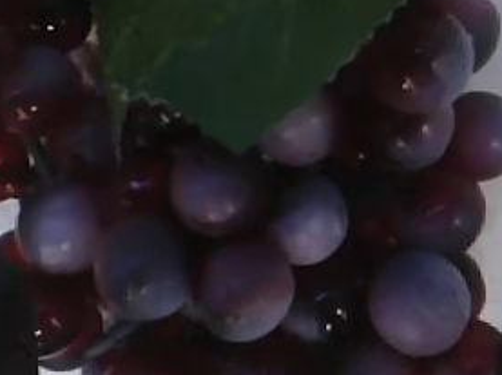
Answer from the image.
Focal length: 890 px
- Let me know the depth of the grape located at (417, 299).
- It's roughly 16.0 cm from the lens.
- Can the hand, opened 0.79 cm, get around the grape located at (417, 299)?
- Nope.
